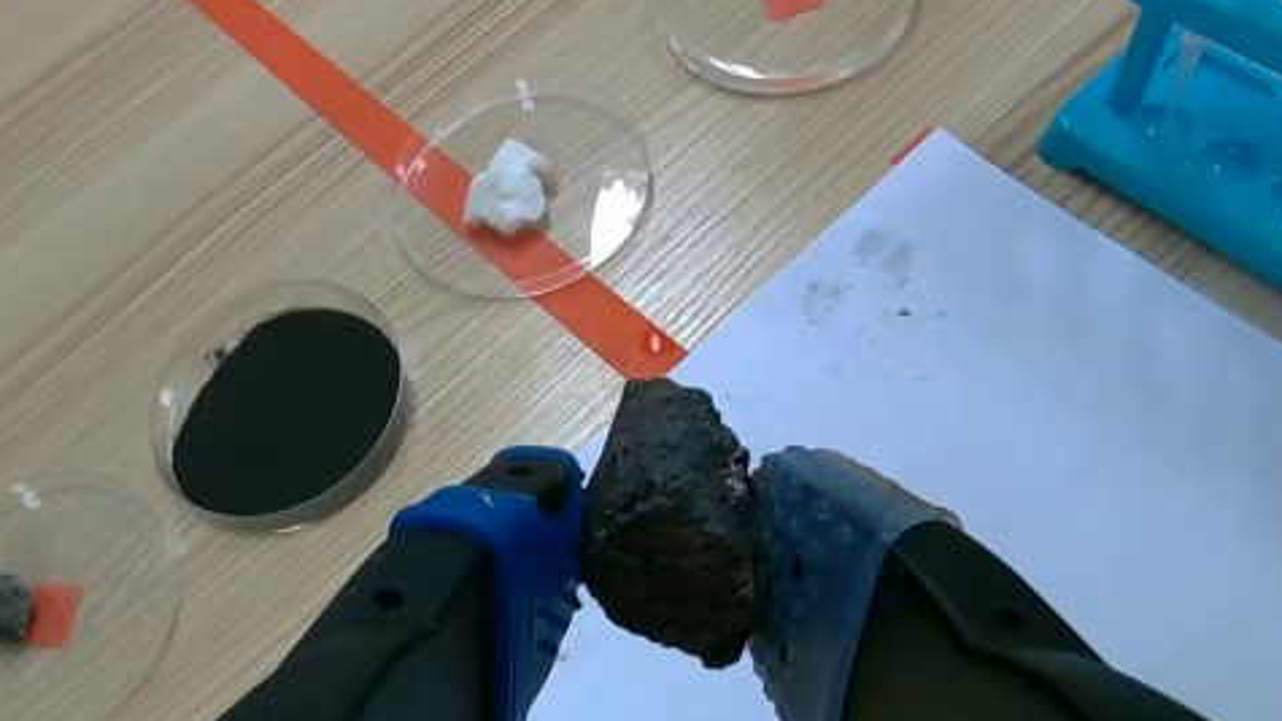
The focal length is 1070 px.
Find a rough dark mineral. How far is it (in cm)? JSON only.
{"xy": [665, 495], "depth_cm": 13.2}
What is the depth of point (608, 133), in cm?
37.8
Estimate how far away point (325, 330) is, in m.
0.36
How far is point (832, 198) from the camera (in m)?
0.35
